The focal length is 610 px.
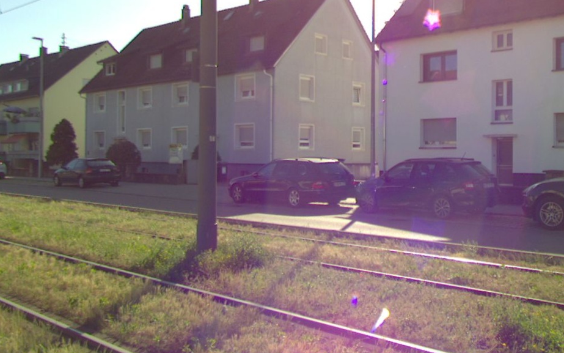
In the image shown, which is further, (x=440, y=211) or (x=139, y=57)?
(x=139, y=57)

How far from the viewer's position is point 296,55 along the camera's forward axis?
3491 centimetres

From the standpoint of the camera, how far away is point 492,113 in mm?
23814

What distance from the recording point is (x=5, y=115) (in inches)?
2272

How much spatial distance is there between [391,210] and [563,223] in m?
5.27

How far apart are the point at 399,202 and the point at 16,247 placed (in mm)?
9024

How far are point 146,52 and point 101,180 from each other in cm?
2146

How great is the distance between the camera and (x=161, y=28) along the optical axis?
51.3 metres

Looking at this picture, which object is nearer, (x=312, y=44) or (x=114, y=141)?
(x=312, y=44)

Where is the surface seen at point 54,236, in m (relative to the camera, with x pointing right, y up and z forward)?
(-3.98, -1.02, 11.62)

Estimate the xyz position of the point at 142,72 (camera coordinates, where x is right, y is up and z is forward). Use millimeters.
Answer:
(-9860, 7296, 45464)

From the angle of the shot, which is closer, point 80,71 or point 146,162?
point 146,162

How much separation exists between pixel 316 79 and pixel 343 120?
333cm

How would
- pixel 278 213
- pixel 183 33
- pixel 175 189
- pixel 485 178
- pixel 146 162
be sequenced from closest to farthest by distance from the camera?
pixel 485 178, pixel 278 213, pixel 175 189, pixel 146 162, pixel 183 33

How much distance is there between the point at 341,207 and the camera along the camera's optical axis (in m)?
19.0

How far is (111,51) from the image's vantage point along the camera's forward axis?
198 ft

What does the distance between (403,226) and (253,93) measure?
2616 cm

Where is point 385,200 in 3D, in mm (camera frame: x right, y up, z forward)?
(2724, -612, 15875)

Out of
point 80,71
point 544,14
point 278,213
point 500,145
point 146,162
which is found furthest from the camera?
point 80,71

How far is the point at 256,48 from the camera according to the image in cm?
3623

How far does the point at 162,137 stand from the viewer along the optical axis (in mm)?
42154

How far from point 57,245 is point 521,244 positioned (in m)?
7.71

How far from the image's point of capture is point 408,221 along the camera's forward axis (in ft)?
49.6
